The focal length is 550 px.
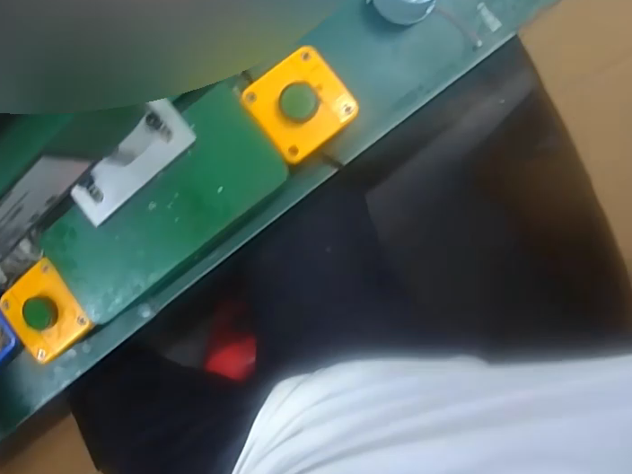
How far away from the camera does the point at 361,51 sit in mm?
443

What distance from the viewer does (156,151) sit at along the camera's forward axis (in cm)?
38.1

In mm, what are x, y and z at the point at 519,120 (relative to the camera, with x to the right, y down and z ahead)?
(457, -259, 1163)

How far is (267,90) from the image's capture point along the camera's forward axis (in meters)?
0.392

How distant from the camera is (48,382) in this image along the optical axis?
47.0cm

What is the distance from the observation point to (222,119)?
0.390 meters

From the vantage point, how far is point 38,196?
13.5 cm

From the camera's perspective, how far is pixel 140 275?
15.61 inches

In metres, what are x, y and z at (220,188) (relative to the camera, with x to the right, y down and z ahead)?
(-0.068, -0.035, 0.391)

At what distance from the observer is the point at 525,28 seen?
0.441 meters

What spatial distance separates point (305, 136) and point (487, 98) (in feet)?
3.144

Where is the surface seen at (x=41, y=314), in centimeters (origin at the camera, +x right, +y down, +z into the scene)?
(-22.0, 6.4, 40.2)

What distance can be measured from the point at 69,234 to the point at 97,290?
1.93 inches

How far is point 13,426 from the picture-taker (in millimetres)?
477
